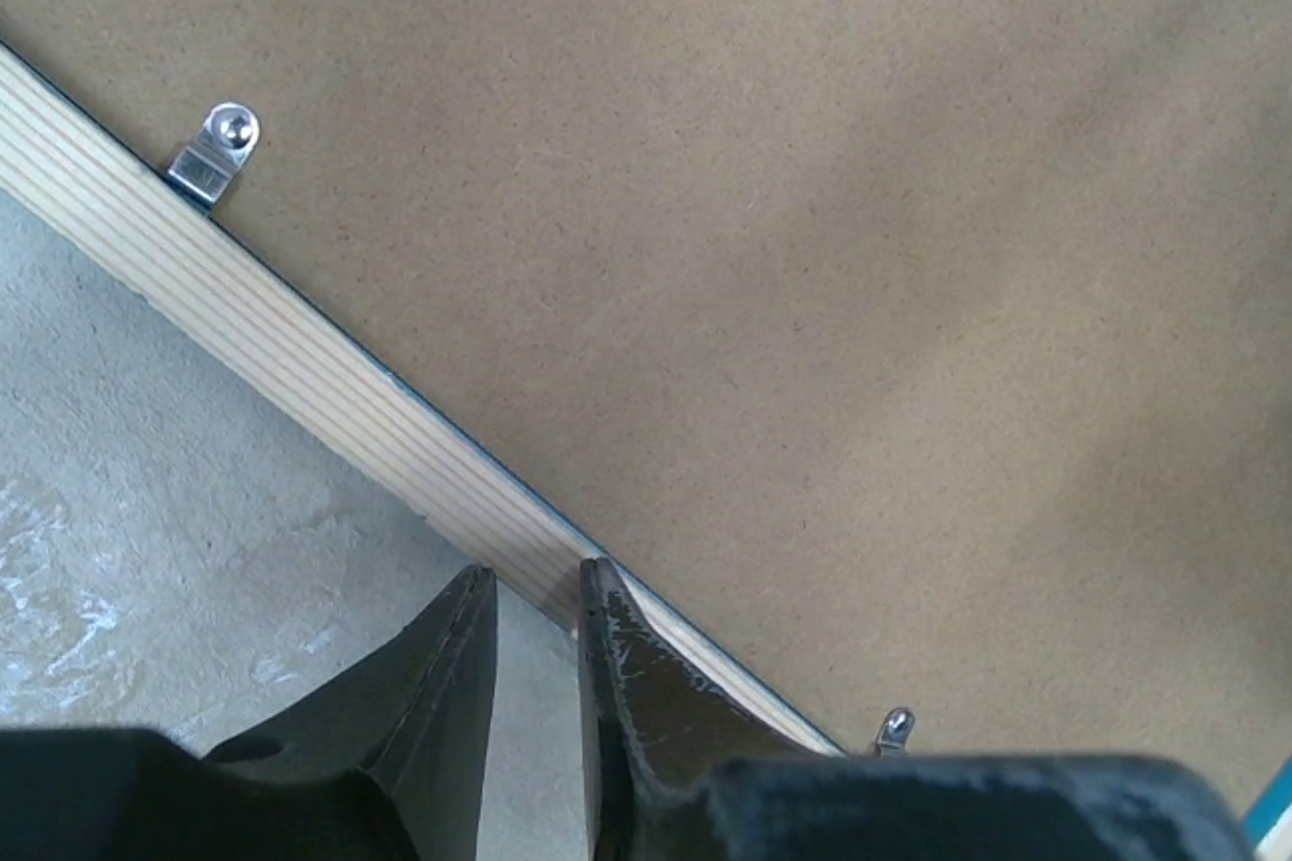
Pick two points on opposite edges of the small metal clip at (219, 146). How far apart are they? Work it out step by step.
True size ≈ 1.6 cm
Edge pixels: (186, 194), (247, 108)
Size in the image = √((247 - 186)² + (194 - 108)²) = 105 px
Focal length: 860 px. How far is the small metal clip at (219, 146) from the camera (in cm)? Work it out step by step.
Distance from the camera = focal length × true size / size in the image = 860 × 1.6 / 105 = 13.1 cm
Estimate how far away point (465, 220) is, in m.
0.144
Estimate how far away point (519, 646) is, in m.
0.170
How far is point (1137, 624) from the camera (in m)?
0.203
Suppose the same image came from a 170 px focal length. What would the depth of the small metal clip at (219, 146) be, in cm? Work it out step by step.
Distance from the camera = focal length × true size / size in the image = 170 × 1.6 / 105 = 2.6 cm
